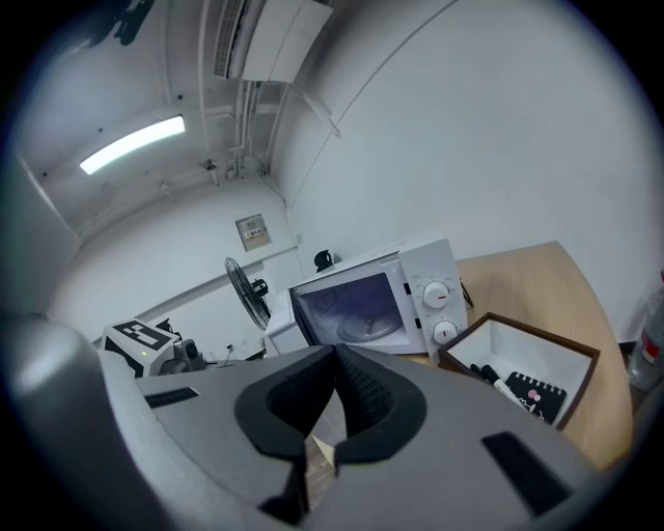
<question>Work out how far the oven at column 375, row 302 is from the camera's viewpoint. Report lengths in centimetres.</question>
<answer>Somewhere near 63.1 centimetres.</answer>
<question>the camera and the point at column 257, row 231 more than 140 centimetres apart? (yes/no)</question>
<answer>Yes</answer>
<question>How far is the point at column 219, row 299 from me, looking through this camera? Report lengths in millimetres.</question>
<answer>Roughly 2279 millimetres from the viewpoint.</answer>
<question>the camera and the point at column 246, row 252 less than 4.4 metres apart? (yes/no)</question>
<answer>Yes</answer>
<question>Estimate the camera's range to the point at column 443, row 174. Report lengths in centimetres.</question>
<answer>75.6 centimetres or so.</answer>
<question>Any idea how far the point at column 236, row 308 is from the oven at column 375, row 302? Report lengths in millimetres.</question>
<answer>The distance is about 2630 millimetres.</answer>
